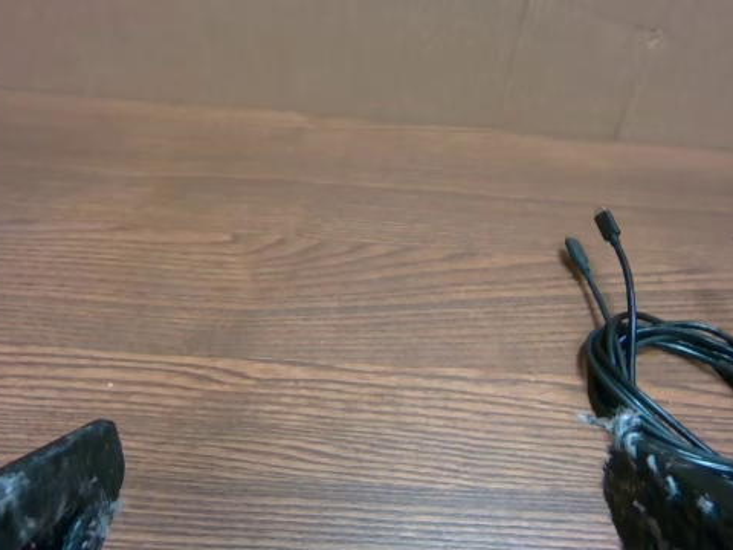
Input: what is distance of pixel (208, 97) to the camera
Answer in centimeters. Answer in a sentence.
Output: In this image, the depth of pixel (208, 97) is roughly 54.7 centimeters.
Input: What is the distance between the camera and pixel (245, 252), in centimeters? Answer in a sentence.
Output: From the viewpoint of this photo, pixel (245, 252) is 35.5 centimeters away.
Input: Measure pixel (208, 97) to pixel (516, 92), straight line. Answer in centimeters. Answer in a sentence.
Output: The Euclidean distance from pixel (208, 97) to pixel (516, 92) measures 34.1 centimeters.
